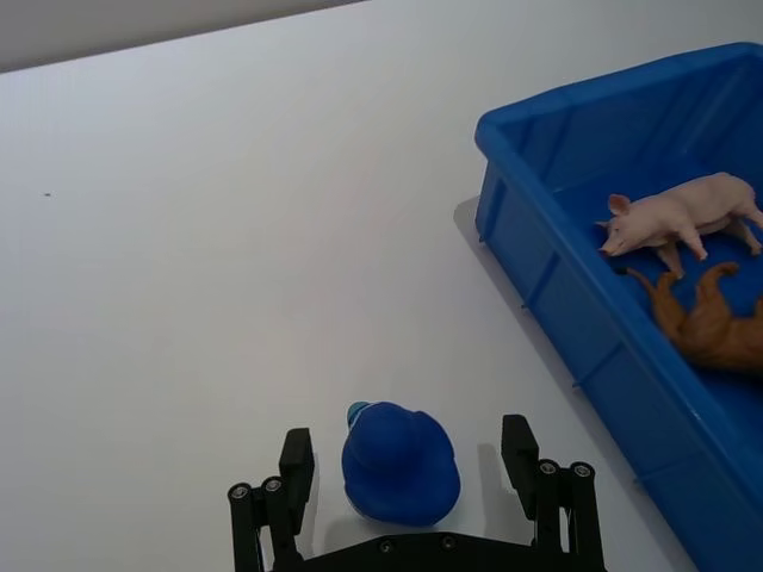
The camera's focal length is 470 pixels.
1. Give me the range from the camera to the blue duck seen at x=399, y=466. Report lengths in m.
0.162 m
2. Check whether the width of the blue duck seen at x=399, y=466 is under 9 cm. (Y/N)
Y
